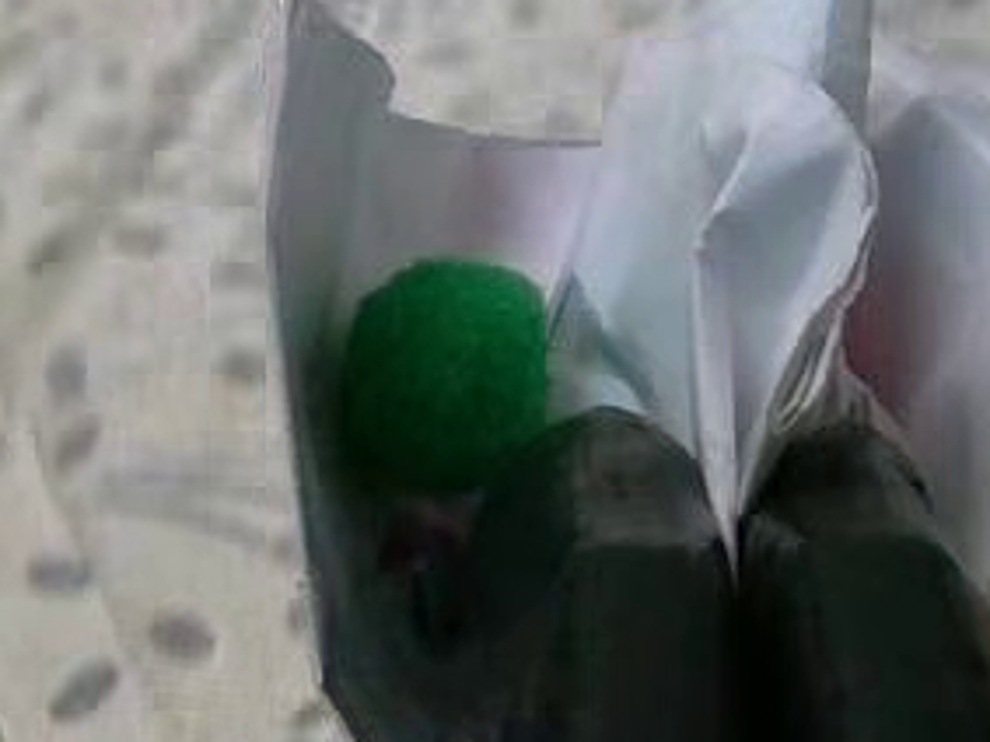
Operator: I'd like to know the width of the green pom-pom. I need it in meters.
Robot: 0.015
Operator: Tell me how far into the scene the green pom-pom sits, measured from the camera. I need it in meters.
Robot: 0.102
